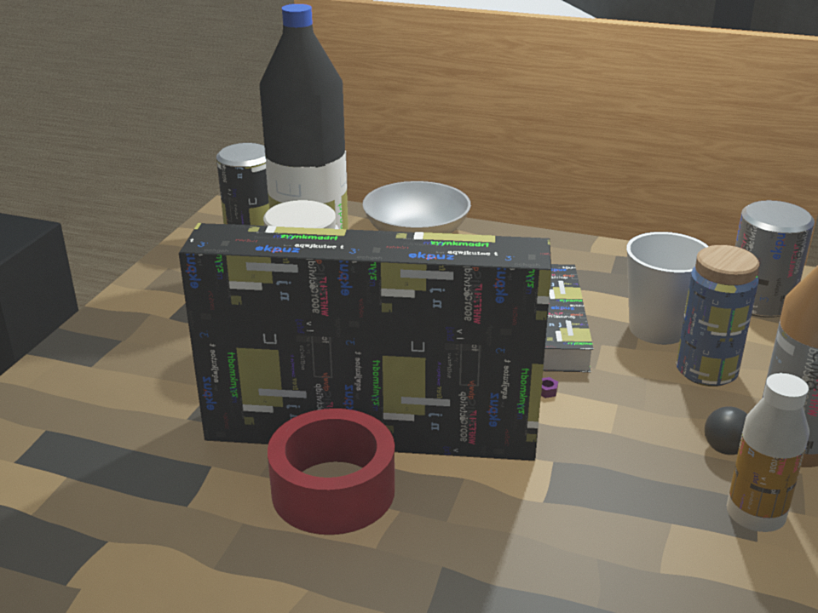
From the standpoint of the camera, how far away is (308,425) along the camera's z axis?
0.833 metres

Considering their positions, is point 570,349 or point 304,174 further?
point 304,174

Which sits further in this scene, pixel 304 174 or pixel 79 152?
pixel 79 152

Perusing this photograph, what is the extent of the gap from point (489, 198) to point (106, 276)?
165.5 centimetres

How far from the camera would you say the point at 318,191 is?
3.454 feet

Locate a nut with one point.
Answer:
[549, 387]

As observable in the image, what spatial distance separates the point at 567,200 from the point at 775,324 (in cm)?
52.6

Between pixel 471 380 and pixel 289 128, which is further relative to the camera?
pixel 289 128

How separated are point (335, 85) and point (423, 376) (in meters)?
0.356

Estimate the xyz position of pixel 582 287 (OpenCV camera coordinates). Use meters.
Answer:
(0.200, -0.022, 1.127)

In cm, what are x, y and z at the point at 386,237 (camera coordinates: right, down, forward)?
(-1.9, -5.8, 81.0)

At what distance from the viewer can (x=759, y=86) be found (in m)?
1.351

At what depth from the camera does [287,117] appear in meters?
1.009

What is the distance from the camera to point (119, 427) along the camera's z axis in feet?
2.968

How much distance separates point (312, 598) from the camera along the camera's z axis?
72.9 centimetres

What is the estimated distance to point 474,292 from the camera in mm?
780

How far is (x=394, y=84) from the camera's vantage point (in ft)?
4.995

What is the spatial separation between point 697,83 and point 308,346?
0.817m
